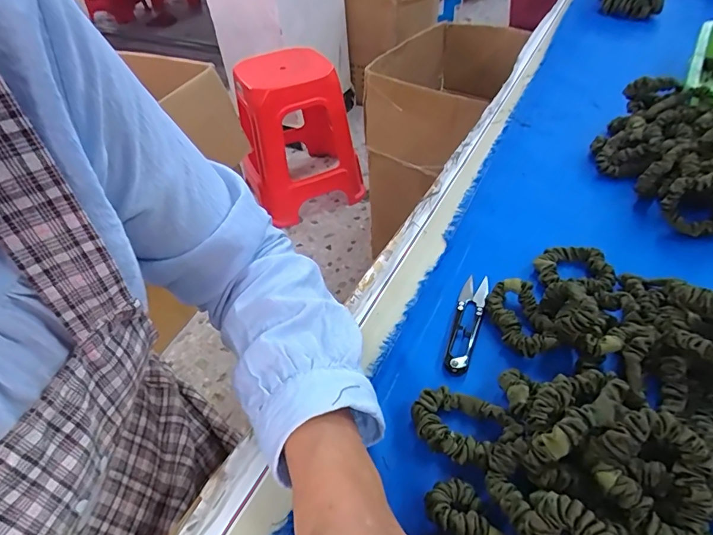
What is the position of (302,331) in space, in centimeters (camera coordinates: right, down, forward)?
(-3.6, 4.3, 29.1)

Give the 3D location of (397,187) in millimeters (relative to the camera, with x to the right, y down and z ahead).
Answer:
(106, -207, 1118)

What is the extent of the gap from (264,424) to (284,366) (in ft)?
0.120

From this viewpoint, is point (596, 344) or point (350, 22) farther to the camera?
point (350, 22)

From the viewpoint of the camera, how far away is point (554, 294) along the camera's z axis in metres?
0.339

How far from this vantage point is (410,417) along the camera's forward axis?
30.1 cm

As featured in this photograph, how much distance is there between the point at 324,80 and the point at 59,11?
1282 millimetres

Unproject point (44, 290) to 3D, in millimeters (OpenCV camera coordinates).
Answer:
(-147, 11, 205)

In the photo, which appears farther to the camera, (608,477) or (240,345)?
(240,345)

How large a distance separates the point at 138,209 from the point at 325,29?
1.720 meters

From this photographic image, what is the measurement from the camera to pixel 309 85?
4.558 feet

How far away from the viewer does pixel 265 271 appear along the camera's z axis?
1.047 ft

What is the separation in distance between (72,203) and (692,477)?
33.8 centimetres

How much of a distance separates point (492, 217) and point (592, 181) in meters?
0.138

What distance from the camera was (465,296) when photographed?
379mm

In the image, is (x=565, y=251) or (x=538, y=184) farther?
(x=538, y=184)

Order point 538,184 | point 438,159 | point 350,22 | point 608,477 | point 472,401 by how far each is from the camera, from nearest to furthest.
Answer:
1. point 608,477
2. point 472,401
3. point 538,184
4. point 438,159
5. point 350,22

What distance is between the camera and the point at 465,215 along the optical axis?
0.460 meters

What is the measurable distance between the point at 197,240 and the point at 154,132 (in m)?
0.073

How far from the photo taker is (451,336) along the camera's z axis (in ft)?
1.151

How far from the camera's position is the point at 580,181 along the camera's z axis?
498 mm

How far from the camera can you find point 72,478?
22.7 cm

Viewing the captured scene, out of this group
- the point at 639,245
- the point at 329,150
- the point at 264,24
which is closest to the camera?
the point at 639,245
